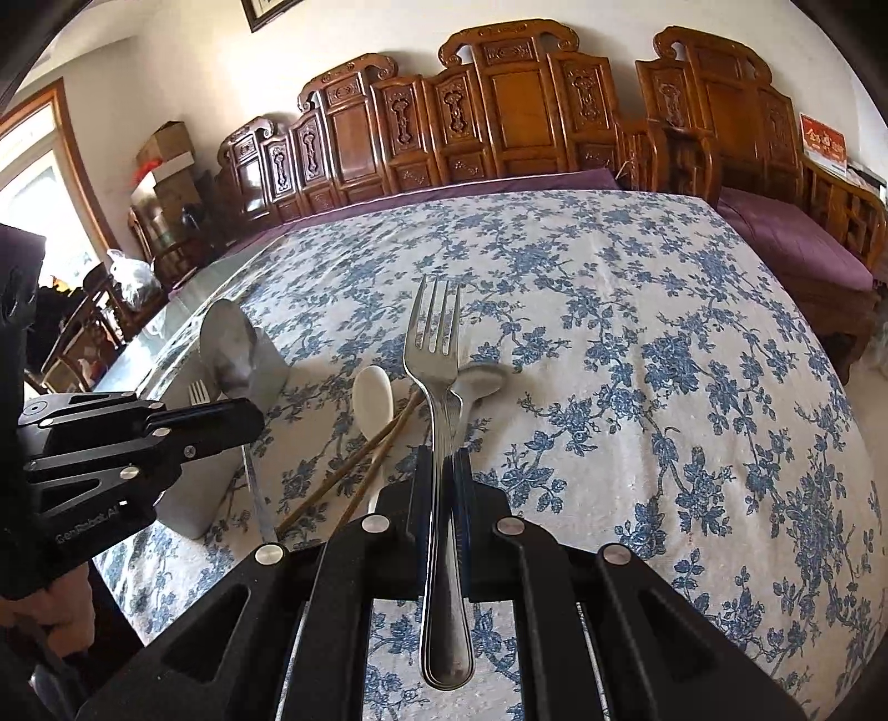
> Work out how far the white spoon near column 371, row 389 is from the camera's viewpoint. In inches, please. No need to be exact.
~10in
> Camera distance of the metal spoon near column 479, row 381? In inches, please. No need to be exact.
~10in
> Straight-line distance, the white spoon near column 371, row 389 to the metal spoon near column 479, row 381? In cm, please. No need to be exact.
~8cm
